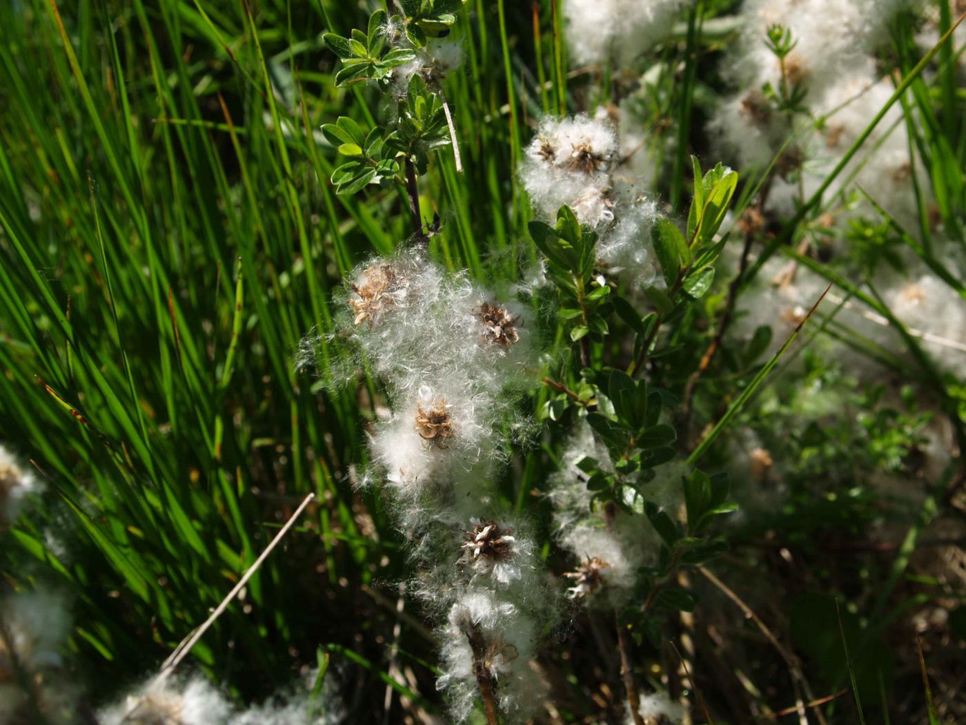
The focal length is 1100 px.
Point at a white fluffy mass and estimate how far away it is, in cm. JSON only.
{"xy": [601, 536], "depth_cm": 27.3}
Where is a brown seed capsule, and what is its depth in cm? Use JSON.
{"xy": [374, 293], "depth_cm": 23.2}
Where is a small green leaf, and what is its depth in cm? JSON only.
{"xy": [668, 248], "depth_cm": 24.3}
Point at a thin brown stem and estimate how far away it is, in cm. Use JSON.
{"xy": [413, 200], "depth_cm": 24.4}
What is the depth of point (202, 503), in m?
0.31
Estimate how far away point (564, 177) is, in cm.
25.3
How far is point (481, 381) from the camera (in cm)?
23.8
